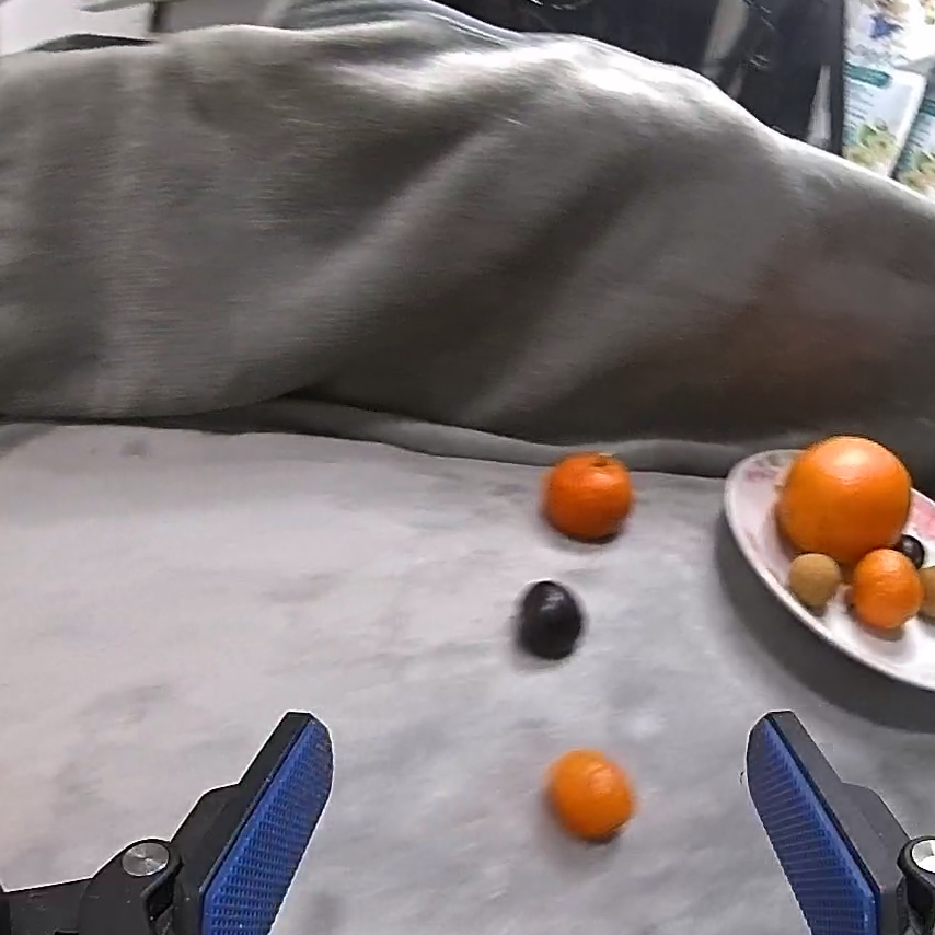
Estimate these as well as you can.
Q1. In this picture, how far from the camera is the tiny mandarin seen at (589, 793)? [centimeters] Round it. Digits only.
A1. 19

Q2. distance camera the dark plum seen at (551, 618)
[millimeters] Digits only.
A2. 242

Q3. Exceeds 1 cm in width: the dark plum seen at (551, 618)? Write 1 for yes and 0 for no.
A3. 1

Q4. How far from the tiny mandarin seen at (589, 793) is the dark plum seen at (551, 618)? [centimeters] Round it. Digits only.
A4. 7

